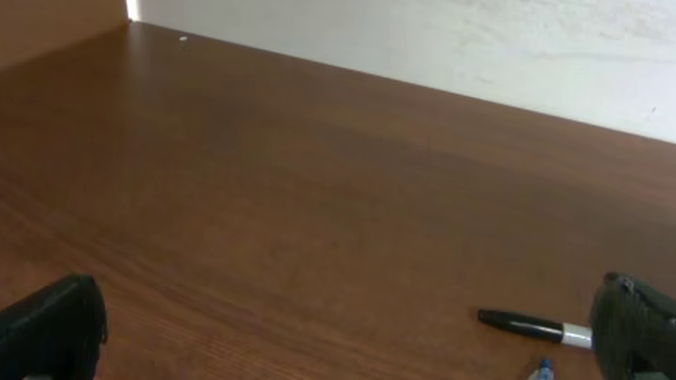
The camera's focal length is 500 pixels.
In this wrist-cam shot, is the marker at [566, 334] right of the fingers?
yes
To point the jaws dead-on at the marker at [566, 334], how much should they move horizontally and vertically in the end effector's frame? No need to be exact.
Right by 13 centimetres / down by 18 centimetres.
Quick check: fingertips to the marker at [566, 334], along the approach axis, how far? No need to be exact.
About 15 centimetres.
